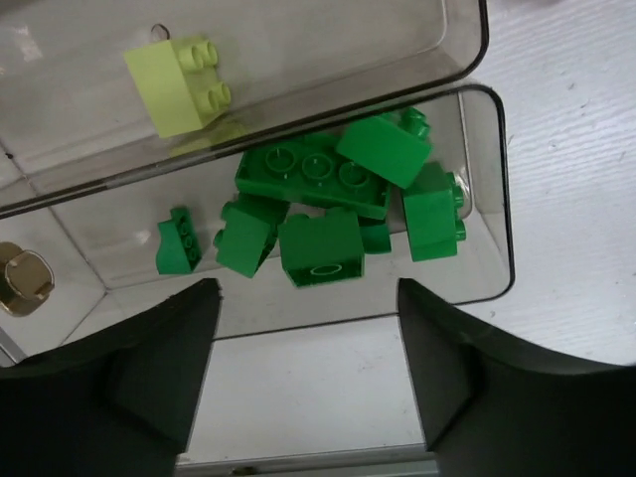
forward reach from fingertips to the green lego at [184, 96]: 4.9 cm
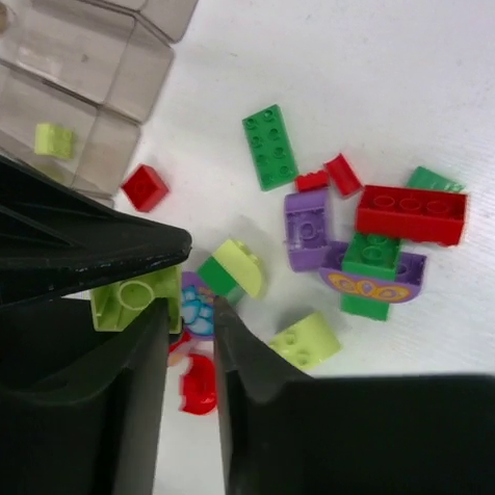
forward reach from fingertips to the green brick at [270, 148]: 19.4 cm
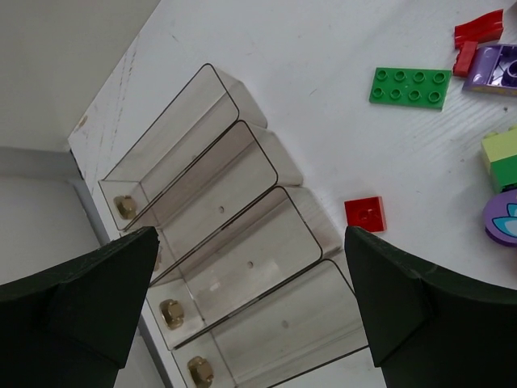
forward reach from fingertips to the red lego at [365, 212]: 9.1 cm
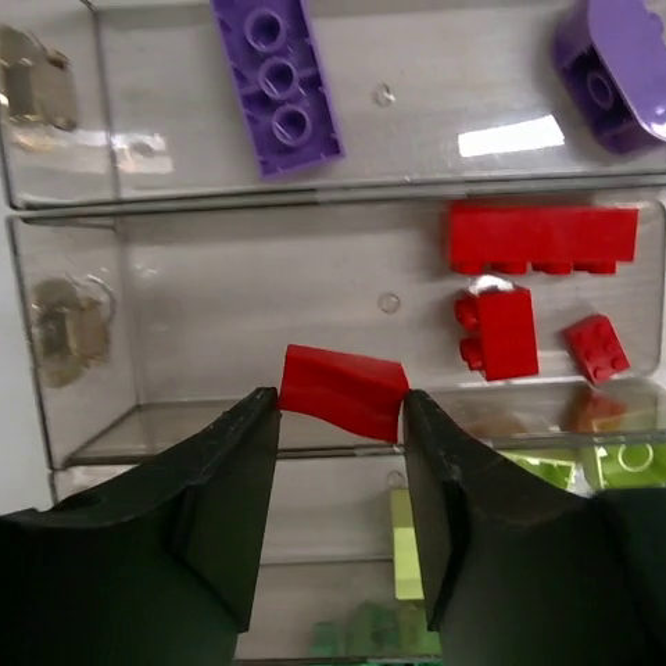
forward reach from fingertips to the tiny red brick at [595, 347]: 5.3 cm
